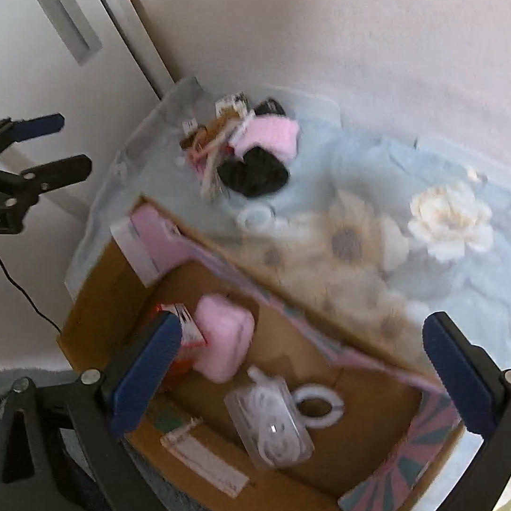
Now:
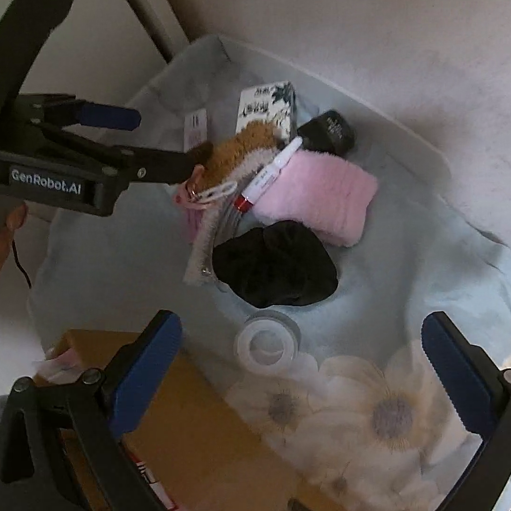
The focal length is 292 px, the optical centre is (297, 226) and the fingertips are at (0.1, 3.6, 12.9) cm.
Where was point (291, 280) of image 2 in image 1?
[262, 174]
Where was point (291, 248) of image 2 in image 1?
[259, 158]
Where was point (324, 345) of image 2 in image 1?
[289, 210]
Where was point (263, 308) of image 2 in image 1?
[249, 198]
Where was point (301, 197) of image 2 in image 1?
[259, 138]
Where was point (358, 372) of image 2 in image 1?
[314, 220]
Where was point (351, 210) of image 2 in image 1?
[289, 140]
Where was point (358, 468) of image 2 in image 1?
[336, 287]
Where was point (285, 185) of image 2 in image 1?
[249, 134]
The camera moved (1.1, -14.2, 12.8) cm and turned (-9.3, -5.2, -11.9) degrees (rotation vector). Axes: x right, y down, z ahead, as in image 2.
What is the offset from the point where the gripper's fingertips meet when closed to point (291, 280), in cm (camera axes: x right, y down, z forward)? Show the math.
Same point in image 1: (262, 174)
Lens distortion: small
Corrected for the turn = (262, 174) rotated by (9.3, 5.2, 11.9) degrees = (305, 120)
Disparity in y = 120 − 280 = -160 px
Pixels from centre = 120 − 226 = -106 px
Depth = (focal length × move down − pixels from centre × move ahead) ÷ disparity = (292 × (-14.2) − (-106) × 12.8) ÷ (-160) = (-4146.4 − (-1356.8)) ÷ (-160) = -2789.6 ÷ (-160) = 17.4 cm
Right of the camera = (x − centre x) × depth ÷ focal length = (291 − 297) × 17.4 ÷ 292 = -0.4 cm
Down from the camera = (y − centre y) × depth ÷ focal length = (280 − 226) × 17.4 ÷ 292 = 3.2 cm
Offset = (right, down, depth) − fingertips = (-0.4, 3.2, 17.4) − (0.1, 3.6, 12.9) = (-0.5, -0.4, 4.5) cm
Would the fingertips close on that exact spot? no
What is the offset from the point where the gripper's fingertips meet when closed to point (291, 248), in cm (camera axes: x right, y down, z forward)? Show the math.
Same point in image 1: (259, 158)
Lens distortion: small
Corrected for the turn = (259, 158) rotated by (9.3, 5.2, 11.9) degrees = (305, 102)
Disparity in y = 102 − 248 = -146 px
Pixels from centre = 102 − 226 = -124 px
Depth = (focal length × move down − pixels from centre × move ahead) ÷ disparity = (292 × (-14.2) − (-124) × 12.8) ÷ (-146) = (-4146.4 − (-1587.2)) ÷ (-146) = -2559.2 ÷ (-146) = 17.5 cm
Right of the camera = (x − centre x) × depth ÷ focal length = (291 − 297) × 17.5 ÷ 292 = -0.4 cm
Down from the camera = (y − centre y) × depth ÷ focal length = (248 − 226) × 17.5 ÷ 292 = 1.3 cm
Offset = (right, down, depth) − fingertips = (-0.4, 1.3, 17.5) − (0.1, 3.6, 12.9) = (-0.5, -2.3, 4.6) cm
Would the fingertips close on that exact spot? no
